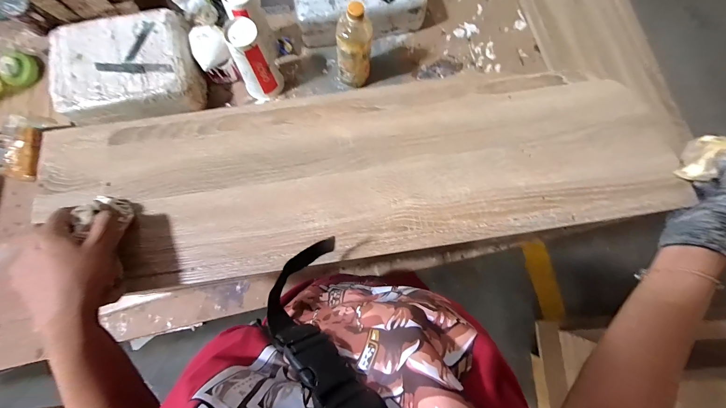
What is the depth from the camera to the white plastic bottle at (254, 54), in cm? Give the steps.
Edges: (235, 18), (271, 99)
True size across the view ≈ 18.5 cm
Apparent size = sqrt((271 - 235)^2 + (99 - 18)^2) = 89 px
Focal length ≈ 310 px
Depth = focal length * true size / apparent size = 310 * 18.5 / 89 = 64.4 cm
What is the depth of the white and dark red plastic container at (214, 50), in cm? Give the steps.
Edges: (200, 25), (223, 83)
True size across the view ≈ 13.9 cm
Apparent size = sqrt((223 - 200)^2 + (83 - 25)^2) = 62 px
Depth = focal length * true size / apparent size = 310 * 13.9 / 62 = 69.5 cm
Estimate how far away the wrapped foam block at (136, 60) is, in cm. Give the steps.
Edges: (48, 84), (206, 84)
True size across the view ≈ 33.9 cm
Apparent size = 206 - 48 = 158 px
Depth = focal length * true size / apparent size = 310 * 33.9 / 158 = 66.5 cm
